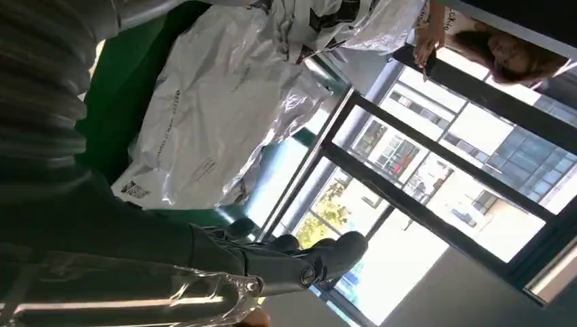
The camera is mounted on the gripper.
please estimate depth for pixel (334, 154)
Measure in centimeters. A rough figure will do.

317 cm from the camera.

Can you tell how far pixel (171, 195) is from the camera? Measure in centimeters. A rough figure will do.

Somewhere near 45 cm.

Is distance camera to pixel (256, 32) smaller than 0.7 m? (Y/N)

Y

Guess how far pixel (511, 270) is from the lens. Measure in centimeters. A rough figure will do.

Roughly 247 cm.

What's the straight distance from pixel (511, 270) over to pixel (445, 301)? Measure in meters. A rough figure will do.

About 0.62 m, straight-line.

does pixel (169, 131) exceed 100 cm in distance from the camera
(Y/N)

N

